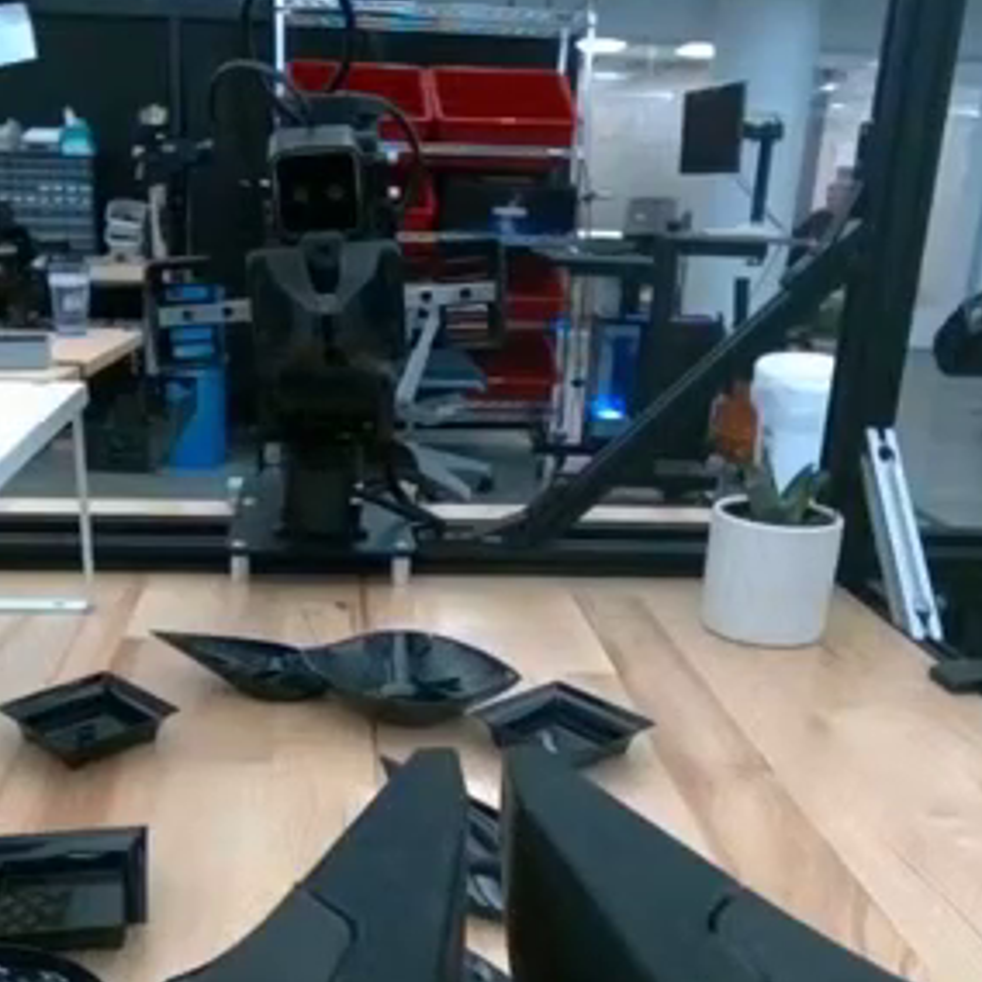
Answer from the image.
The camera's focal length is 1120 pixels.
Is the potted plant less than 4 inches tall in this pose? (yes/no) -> Yes
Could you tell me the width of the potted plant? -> 2.8 inches
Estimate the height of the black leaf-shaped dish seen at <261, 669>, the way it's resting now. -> 0.6 inches
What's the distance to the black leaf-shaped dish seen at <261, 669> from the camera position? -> 22.9 inches
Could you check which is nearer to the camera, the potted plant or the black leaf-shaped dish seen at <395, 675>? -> The black leaf-shaped dish
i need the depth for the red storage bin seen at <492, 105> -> 136.8 inches
